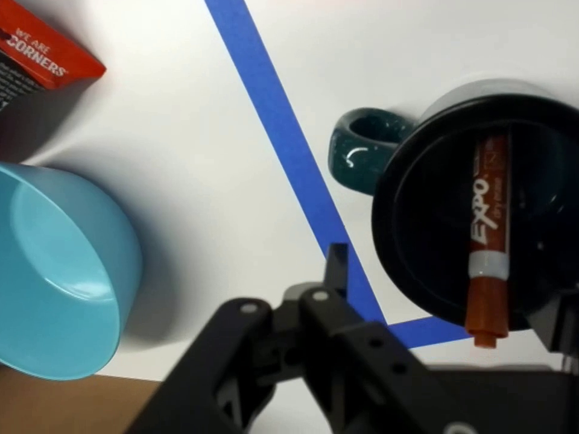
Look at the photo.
camera-nearest of the white table at (211,150) and the dark teal cup at (502,105) ... dark teal cup
farther one between the light blue bowl at (114,241) and the marker at (487,241) ... light blue bowl
the marker at (487,241) longest dimension (metres) ... 0.097
width (the marker at (487,241)) (metres) ... 0.016
